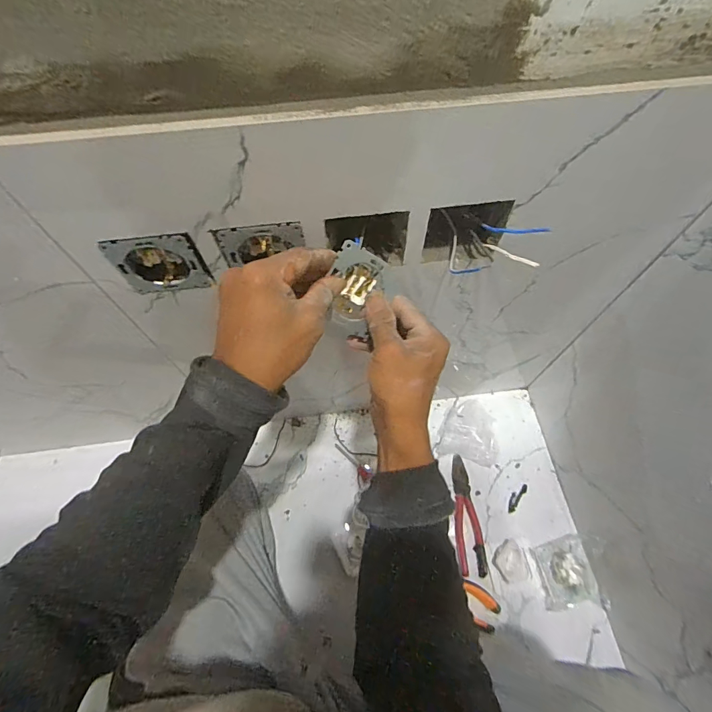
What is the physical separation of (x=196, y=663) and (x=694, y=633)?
1.899ft

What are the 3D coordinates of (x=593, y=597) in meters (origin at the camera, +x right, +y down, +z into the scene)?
(0.373, 0.380, 0.641)

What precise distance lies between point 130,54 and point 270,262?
0.456 ft

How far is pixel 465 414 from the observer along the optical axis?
801mm

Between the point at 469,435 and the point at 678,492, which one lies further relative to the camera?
the point at 469,435

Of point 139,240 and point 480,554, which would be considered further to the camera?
point 480,554

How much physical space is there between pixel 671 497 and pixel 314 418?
21.81 inches

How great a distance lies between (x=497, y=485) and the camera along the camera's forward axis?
2.451 feet

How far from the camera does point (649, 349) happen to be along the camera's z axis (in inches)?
19.32

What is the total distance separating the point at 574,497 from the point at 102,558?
0.710 m

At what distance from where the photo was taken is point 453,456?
0.760 metres

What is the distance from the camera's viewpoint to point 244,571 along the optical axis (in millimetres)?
529

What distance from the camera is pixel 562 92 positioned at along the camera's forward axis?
272 millimetres

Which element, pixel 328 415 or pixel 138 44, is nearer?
pixel 138 44

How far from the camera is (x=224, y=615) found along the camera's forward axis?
0.494 m

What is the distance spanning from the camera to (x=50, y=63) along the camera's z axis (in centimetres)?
23.2

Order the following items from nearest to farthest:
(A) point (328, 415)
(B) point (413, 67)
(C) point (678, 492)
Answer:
1. (B) point (413, 67)
2. (C) point (678, 492)
3. (A) point (328, 415)

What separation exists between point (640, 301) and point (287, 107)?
1.504 feet

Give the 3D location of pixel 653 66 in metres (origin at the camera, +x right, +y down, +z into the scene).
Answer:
(0.210, -0.204, 0.287)

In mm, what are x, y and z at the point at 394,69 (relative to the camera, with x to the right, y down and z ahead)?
(24, -182, 258)

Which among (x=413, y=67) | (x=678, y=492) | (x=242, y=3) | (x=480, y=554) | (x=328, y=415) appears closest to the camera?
(x=242, y=3)

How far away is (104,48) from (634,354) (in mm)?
595

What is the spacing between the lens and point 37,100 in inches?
9.80
